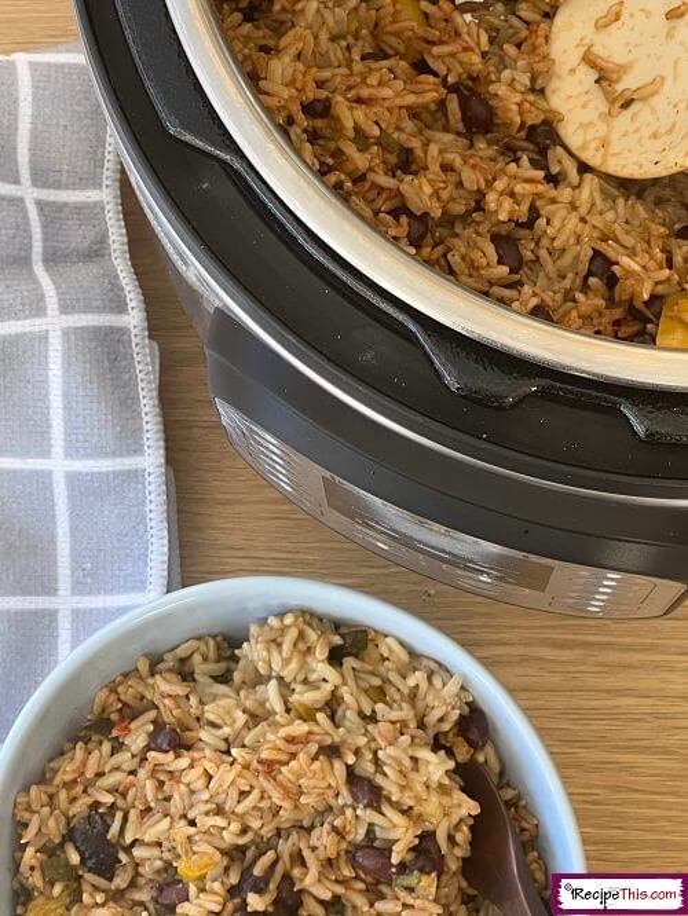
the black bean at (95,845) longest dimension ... 1.6 cm
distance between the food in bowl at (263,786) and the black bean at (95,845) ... 4.4 cm
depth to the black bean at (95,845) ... 42.4 cm
